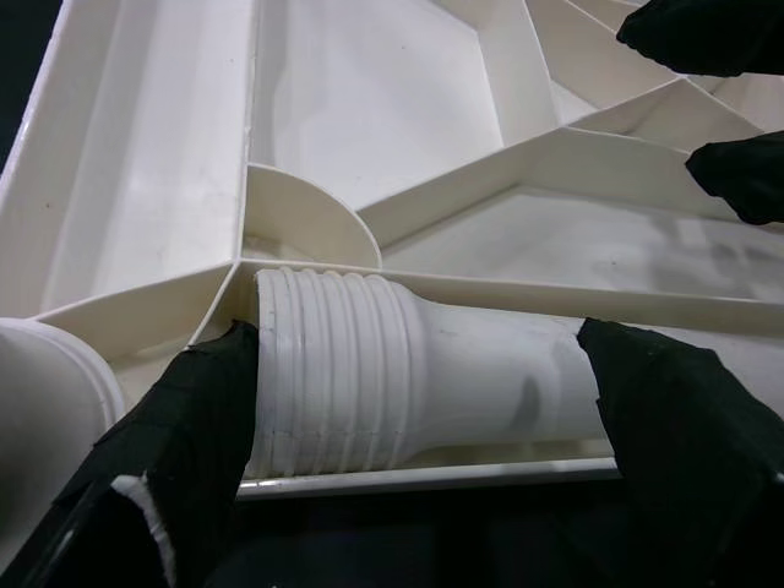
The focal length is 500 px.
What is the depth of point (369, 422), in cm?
9.9
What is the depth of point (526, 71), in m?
0.23
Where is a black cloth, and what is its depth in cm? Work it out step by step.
Pixel: (741, 172)
Edges: (733, 141), (745, 221)
Apparent size = √((745 − 733)² + (221 − 141)²) = 81 px
Physical size ≈ 2.5 cm
Depth = focal length × physical size ÷ apparent size = 500 × 2.5 ÷ 81 = 15.4 cm
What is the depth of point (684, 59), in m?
0.17
